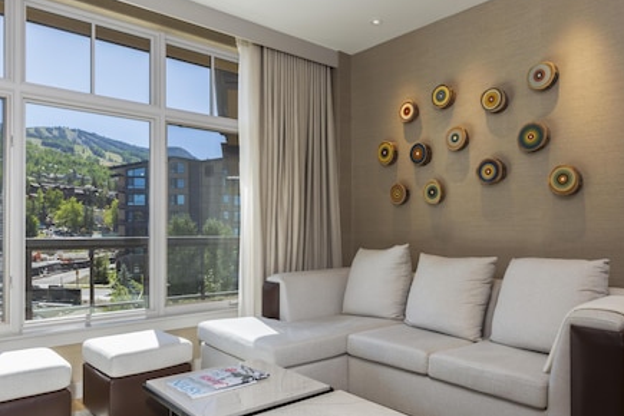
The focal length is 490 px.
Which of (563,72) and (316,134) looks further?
(316,134)

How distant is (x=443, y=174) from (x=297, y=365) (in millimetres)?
1877

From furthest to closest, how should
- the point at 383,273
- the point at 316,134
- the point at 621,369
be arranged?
the point at 316,134 → the point at 383,273 → the point at 621,369

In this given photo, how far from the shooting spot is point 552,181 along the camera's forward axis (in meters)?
3.06

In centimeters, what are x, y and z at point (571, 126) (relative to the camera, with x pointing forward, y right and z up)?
(302, 163, 51)

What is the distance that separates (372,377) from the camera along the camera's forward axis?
2911 mm

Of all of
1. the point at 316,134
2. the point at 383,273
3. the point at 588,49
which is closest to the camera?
the point at 588,49

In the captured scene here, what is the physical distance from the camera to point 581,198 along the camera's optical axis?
2.96 metres

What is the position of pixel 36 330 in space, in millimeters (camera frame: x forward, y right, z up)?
(3150, -1759, -791)

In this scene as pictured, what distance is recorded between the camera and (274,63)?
165 inches

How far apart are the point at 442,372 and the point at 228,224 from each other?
2251 millimetres

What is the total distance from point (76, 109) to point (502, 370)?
3122mm

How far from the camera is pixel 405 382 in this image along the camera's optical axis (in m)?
2.70

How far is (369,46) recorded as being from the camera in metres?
4.47

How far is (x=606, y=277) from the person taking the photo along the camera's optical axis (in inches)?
97.4

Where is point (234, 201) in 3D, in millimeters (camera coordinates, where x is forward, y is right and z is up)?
(4141, -647, 48)

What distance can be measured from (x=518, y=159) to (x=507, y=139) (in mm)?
171

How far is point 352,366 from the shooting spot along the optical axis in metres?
3.04

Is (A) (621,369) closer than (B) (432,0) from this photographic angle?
Yes

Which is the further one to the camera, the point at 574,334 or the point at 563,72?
the point at 563,72

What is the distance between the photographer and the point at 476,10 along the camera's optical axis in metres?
3.61

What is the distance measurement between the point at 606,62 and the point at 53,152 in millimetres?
3517

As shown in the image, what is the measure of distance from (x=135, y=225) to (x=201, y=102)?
113 centimetres
